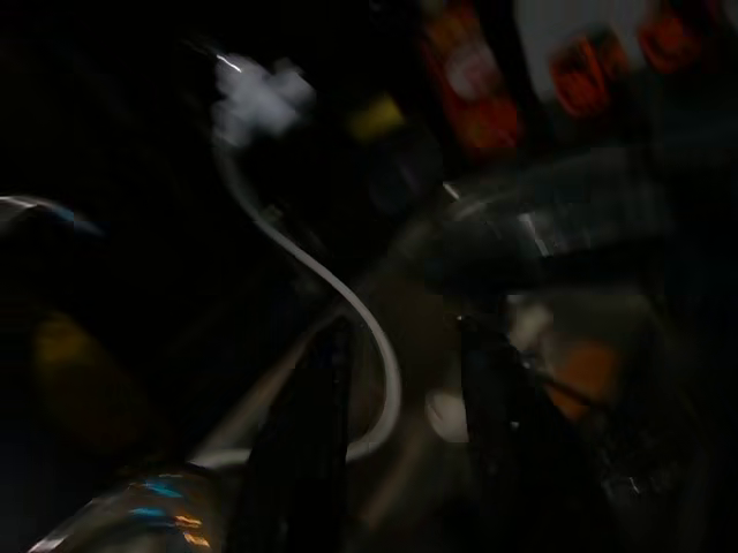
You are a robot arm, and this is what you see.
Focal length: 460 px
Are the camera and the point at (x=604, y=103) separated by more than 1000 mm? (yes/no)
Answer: no
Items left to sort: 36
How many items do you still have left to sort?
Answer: 36 items
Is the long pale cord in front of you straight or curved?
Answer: Curved
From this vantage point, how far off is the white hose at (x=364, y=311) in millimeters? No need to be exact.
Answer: 528 mm
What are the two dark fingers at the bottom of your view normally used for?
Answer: They are used for gripping and picking up objects.
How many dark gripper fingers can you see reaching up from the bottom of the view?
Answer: There are two dark gripper fingers.
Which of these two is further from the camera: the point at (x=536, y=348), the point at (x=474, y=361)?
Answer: the point at (x=536, y=348)
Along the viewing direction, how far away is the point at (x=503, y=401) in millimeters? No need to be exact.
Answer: 79 mm
